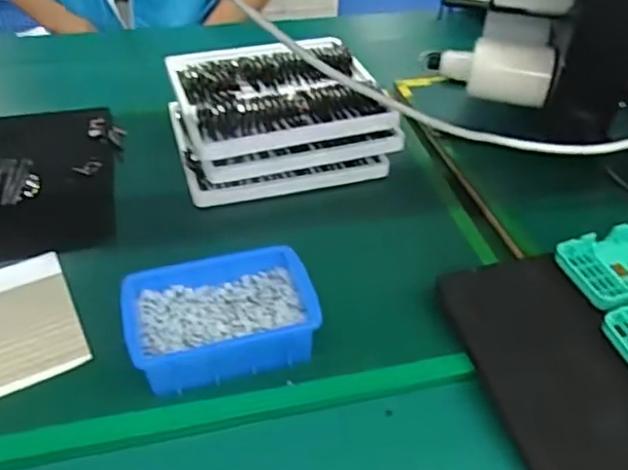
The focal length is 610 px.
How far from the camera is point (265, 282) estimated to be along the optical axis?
535 millimetres

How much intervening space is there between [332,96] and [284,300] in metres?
0.276

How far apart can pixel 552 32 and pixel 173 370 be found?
2.081 feet

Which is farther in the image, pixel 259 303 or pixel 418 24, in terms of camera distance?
pixel 418 24

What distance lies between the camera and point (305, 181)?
69.2 centimetres

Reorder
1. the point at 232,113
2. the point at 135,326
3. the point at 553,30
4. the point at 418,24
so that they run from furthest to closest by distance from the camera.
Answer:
the point at 418,24 > the point at 553,30 > the point at 232,113 > the point at 135,326

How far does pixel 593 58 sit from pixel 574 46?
0.023 metres

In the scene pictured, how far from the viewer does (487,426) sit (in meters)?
0.475

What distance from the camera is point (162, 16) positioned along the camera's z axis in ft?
3.708

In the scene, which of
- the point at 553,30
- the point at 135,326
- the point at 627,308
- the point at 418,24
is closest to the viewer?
the point at 135,326

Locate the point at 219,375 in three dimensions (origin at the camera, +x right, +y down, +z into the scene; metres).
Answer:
(-0.075, 0.112, 0.484)

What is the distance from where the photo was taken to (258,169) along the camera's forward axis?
666 millimetres

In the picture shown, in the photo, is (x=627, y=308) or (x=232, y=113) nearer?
(x=627, y=308)

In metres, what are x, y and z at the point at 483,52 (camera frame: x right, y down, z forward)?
(0.204, -0.219, 0.735)

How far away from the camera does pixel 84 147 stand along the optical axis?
72.3 cm

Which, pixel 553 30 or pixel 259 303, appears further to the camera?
pixel 553 30

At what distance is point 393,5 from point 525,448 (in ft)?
5.275

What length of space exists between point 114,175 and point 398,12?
53.49 inches

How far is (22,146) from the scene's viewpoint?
2.306 feet

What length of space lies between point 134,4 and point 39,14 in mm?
187

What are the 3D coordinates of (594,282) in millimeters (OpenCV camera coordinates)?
(256, 43, 555)

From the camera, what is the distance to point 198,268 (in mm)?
544

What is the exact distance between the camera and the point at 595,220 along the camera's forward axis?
0.689m
